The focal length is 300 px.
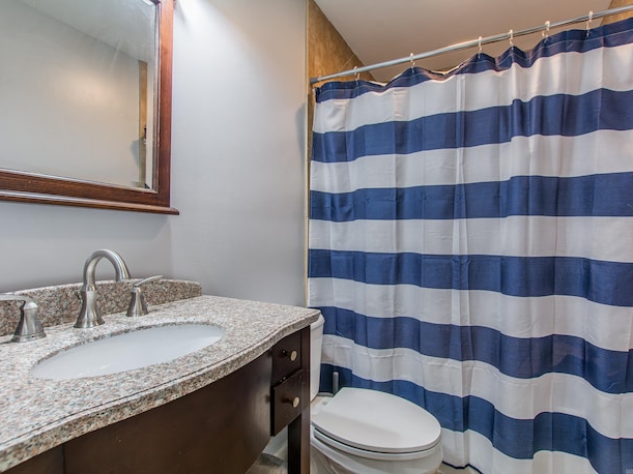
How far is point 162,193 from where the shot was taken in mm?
920

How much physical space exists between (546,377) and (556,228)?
0.57m

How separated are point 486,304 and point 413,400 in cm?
54

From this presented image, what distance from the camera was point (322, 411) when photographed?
1.20 m

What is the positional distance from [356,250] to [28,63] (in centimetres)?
125

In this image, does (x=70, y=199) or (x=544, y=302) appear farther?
(x=544, y=302)

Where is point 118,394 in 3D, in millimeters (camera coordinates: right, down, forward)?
(-255, 204, 395)

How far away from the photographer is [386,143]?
55.3 inches

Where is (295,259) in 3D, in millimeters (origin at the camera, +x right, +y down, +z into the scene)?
(-106, 115, 1572)

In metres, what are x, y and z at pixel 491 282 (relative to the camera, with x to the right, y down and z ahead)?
(0.71, 0.18, 1.23)

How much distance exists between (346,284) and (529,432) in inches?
35.4

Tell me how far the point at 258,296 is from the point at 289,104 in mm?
950

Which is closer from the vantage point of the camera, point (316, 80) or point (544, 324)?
point (544, 324)

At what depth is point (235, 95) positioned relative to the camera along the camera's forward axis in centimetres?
120

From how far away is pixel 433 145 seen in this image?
131 centimetres

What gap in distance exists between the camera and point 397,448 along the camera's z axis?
0.98 meters

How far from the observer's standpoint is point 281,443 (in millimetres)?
1385

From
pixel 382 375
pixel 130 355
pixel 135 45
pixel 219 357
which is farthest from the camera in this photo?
pixel 382 375

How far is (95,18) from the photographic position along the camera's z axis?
805 millimetres

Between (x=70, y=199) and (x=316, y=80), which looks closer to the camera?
(x=70, y=199)

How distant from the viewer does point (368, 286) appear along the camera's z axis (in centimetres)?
143

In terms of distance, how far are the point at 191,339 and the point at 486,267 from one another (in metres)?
1.13

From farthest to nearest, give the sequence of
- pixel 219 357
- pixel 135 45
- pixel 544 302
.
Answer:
pixel 544 302
pixel 135 45
pixel 219 357
